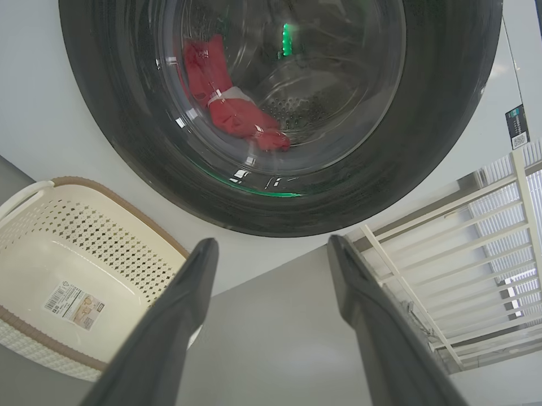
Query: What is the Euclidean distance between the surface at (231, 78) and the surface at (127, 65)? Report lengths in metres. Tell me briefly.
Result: About 0.153 m.
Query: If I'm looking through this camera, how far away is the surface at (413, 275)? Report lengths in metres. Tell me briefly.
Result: Depth: 1.741 m.
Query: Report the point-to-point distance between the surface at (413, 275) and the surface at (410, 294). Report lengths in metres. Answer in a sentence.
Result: That's roughly 0.178 m.
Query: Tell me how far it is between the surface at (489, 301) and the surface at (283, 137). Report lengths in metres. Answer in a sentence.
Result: I get 2.188 m.
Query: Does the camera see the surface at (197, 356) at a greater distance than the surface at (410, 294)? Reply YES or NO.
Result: NO
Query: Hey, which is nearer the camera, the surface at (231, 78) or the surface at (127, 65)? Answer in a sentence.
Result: It's the surface at (127, 65).
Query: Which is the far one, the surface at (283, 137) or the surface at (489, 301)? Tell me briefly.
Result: The surface at (489, 301).
